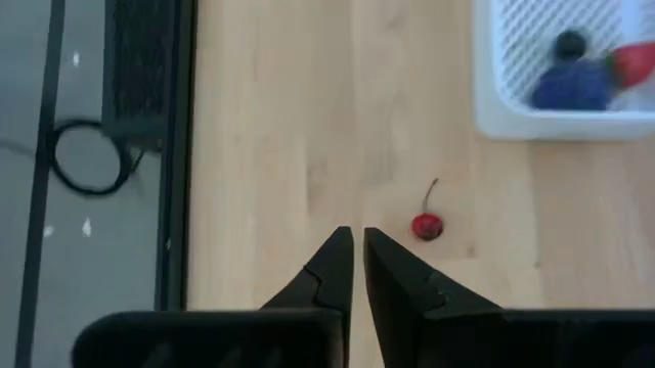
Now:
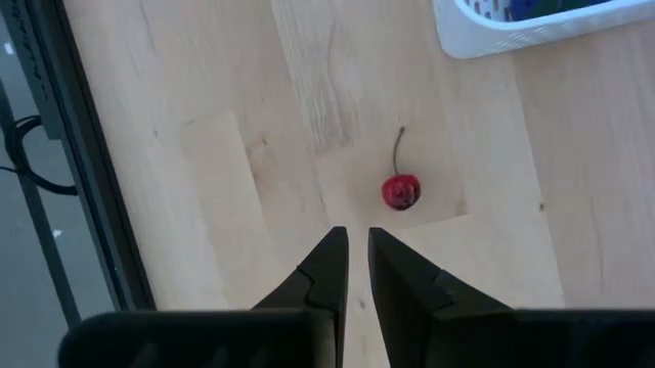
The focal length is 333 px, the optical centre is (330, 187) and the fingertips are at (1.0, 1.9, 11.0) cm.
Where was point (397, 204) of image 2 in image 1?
[423, 234]
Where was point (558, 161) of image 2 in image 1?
[553, 231]
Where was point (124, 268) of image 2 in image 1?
[173, 268]
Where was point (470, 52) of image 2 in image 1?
[498, 131]
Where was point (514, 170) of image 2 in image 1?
[518, 230]
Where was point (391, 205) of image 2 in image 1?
[417, 235]
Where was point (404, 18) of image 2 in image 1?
[450, 98]
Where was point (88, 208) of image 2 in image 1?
[163, 198]
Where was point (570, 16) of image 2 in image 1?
[582, 116]
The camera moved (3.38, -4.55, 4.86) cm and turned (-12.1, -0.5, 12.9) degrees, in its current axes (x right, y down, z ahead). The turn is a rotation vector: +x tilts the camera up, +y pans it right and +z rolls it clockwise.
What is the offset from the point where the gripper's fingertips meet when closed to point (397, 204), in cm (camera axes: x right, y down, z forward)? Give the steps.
Same point in image 1: (423, 234)
Lens distortion: small
With the camera's turn undone = (423, 234) rotated by (12.1, 0.5, -12.9) degrees = (426, 142)
Disparity in y = 142 - 204 = -62 px
Pixels from centre = 142 - 187 = -45 px
Depth = (focal length * move down - pixels from centre * move ahead) / disparity = (333 * (-4.55) - (-45) * 4.86) / (-62) = (-1515.15 - (-218.7)) / (-62) = -1296.45 / (-62) = 20.9 cm
Right of the camera = (x - centre x) * depth / focal length = (397 - 330) * 20.9 / 333 = 4.2 cm
Down from the camera = (y - centre y) * depth / focal length = (204 - 187) * 20.9 / 333 = 1.1 cm
From the fingertips = (right, down, depth) - fingertips = (4.2, 1.1, 20.9) - (1.0, 1.9, 11.0) = (3.2, -0.8, 9.9) cm
Between the fingers? no
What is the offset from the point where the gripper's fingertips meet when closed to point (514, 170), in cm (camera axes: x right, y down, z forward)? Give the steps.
Same point in image 1: (518, 230)
Lens distortion: small
With the camera's turn undone = (518, 230) rotated by (12.1, 0.5, -12.9) degrees = (520, 116)
Disparity in y = 116 - 170 = -54 px
Pixels from centre = 116 - 187 = -71 px
Depth = (focal length * move down - pixels from centre * move ahead) / disparity = (333 * (-4.55) - (-71) * 4.86) / (-54) = (-1515.15 - (-345.06)) / (-54) = -1170.09 / (-54) = 21.7 cm
Right of the camera = (x - centre x) * depth / focal length = (514 - 330) * 21.7 / 333 = 12.0 cm
Down from the camera = (y - centre y) * depth / focal length = (170 - 187) * 21.7 / 333 = -1.1 cm
From the fingertips = (right, down, depth) - fingertips = (12.0, -1.1, 21.7) - (1.0, 1.9, 11.0) = (11.0, -3.0, 10.7) cm
Between the fingers? no
